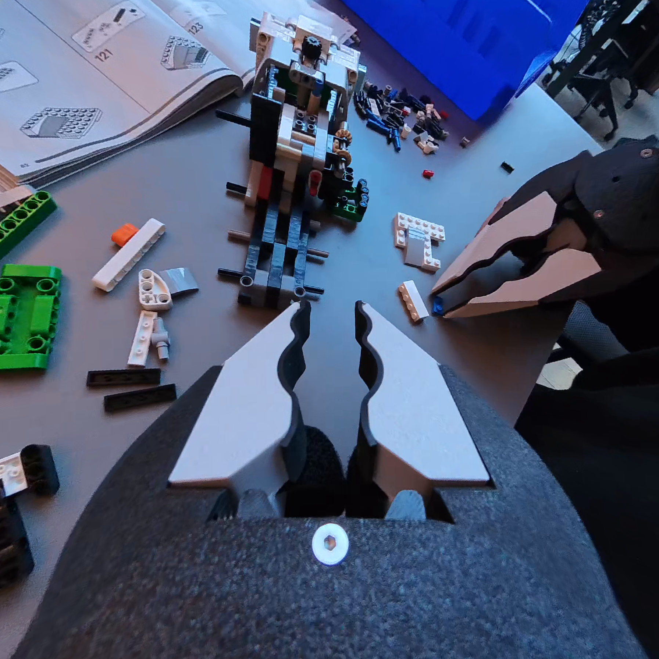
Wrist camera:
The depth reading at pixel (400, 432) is seven centimetres.
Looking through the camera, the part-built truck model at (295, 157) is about nineteen centimetres away.
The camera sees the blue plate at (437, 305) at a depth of twenty-four centimetres.
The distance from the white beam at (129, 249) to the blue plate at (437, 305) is twenty-two centimetres.
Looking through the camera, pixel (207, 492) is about six centimetres away.
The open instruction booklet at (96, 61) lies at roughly twenty-two centimetres from the camera.
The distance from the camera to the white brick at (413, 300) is twenty-three centimetres.
